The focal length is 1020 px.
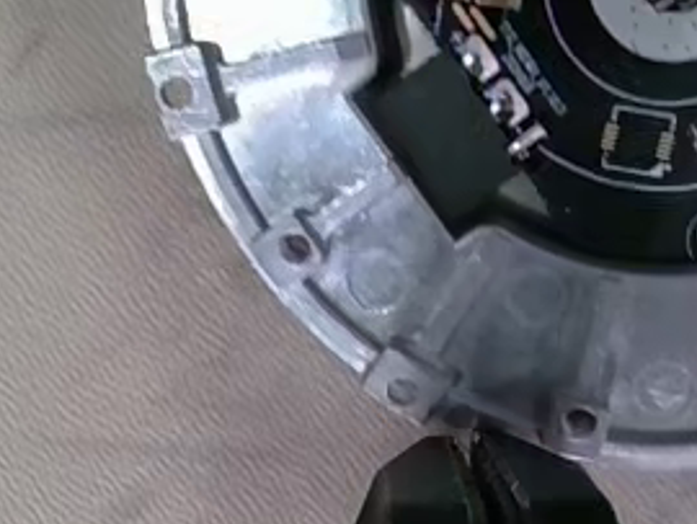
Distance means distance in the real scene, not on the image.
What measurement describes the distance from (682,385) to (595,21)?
0.117ft

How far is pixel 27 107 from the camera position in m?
0.11

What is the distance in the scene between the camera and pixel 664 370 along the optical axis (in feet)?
0.32

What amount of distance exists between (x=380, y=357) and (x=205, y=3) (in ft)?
0.12

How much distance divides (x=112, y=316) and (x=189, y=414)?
13mm

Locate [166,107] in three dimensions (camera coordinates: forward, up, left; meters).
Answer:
(0.100, 0.015, 0.017)

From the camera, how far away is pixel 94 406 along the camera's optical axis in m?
0.11

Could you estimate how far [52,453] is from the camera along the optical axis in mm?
109

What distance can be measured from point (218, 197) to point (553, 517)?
0.153 ft

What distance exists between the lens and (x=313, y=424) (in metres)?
0.11

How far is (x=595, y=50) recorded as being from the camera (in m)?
0.10

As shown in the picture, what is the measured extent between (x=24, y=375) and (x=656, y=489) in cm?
6.8

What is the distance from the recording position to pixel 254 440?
0.350ft

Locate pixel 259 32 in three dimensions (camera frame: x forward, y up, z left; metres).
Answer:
(0.098, 0.021, 0.008)

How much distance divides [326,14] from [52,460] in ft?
0.18

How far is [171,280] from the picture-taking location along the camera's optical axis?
0.354 ft

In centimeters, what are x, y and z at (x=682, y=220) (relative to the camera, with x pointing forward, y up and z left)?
(9.7, 0.4, -3.2)

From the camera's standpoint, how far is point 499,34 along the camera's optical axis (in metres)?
0.10
